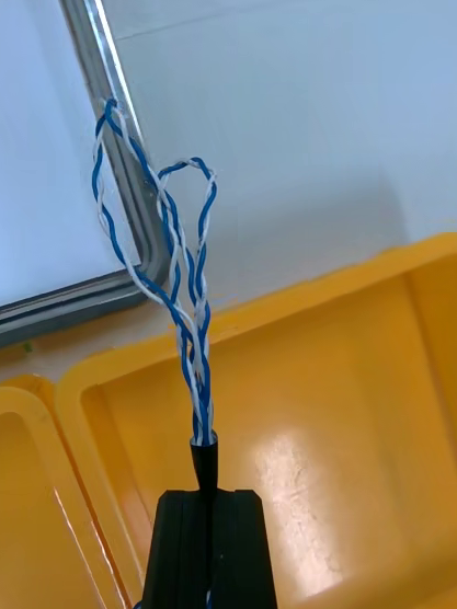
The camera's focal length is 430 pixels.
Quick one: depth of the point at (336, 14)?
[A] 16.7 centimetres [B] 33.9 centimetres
[B] 33.9 centimetres
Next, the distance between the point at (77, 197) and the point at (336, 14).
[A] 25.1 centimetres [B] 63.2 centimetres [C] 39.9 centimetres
[A] 25.1 centimetres
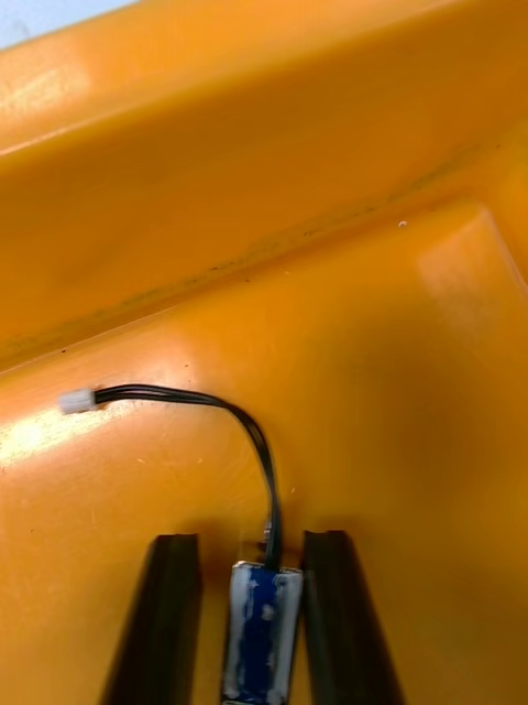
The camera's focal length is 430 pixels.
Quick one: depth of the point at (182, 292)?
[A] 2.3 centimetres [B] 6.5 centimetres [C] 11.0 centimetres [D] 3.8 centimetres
[C] 11.0 centimetres
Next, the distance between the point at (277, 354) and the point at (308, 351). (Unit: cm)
0.8 centimetres
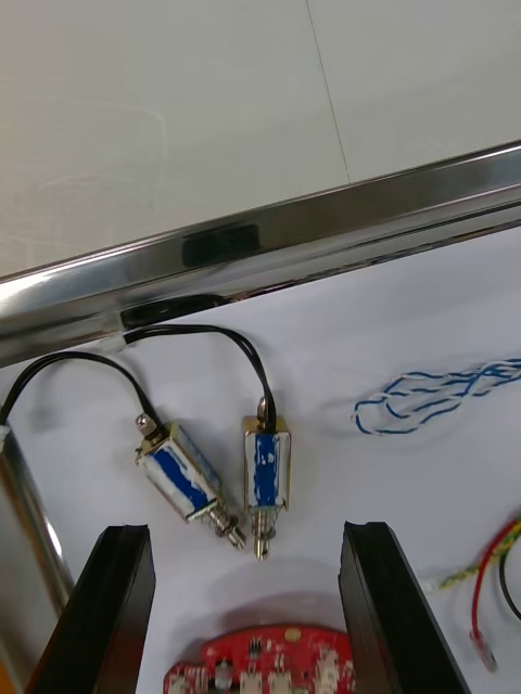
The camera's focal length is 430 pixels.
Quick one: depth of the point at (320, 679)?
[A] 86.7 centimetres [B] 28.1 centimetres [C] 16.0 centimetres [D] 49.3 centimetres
[C] 16.0 centimetres
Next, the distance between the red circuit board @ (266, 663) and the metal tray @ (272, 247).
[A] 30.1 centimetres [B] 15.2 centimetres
[B] 15.2 centimetres
